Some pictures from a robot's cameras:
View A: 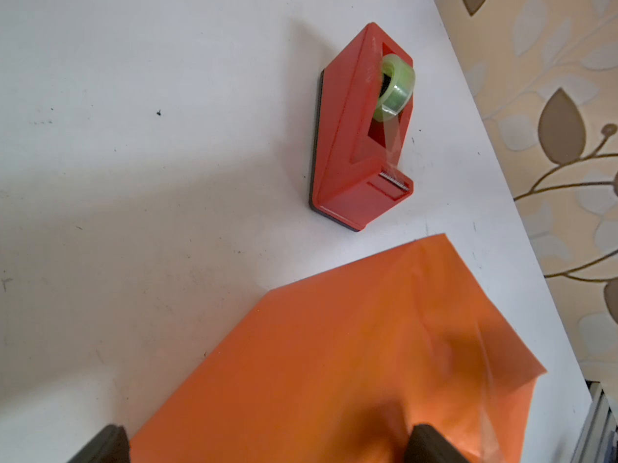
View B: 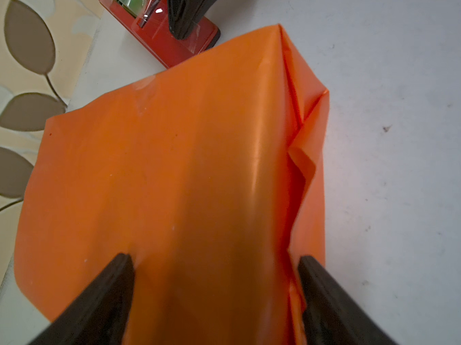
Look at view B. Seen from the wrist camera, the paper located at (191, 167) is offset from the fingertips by 0.9 centimeters to the left.
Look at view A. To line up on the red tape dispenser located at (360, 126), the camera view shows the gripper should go up.
